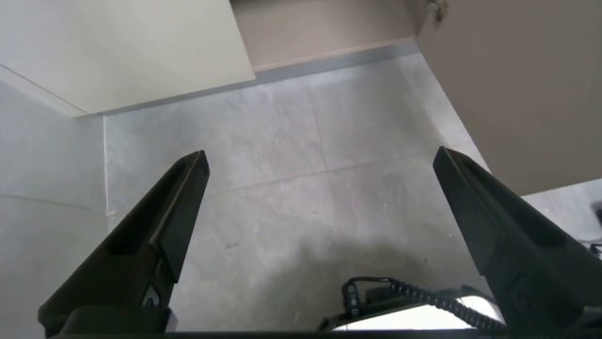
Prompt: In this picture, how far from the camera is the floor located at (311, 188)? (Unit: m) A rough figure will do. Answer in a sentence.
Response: The scene depth at the floor located at (311, 188) is 0.76 m.

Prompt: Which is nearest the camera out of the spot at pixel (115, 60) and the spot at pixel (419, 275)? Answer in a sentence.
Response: Between the spot at pixel (115, 60) and the spot at pixel (419, 275), the one more in the foreground is the spot at pixel (115, 60).

